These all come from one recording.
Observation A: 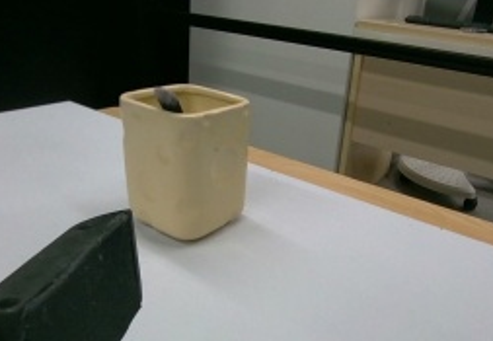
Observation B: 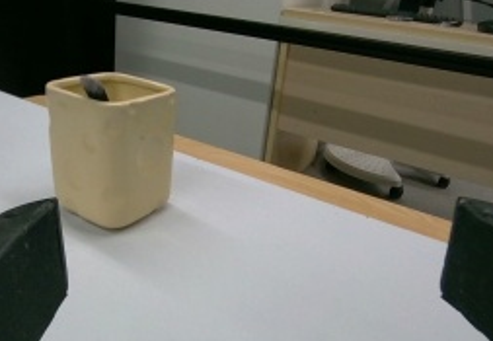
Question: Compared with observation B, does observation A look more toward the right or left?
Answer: Left

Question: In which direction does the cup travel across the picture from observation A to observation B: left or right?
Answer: Left

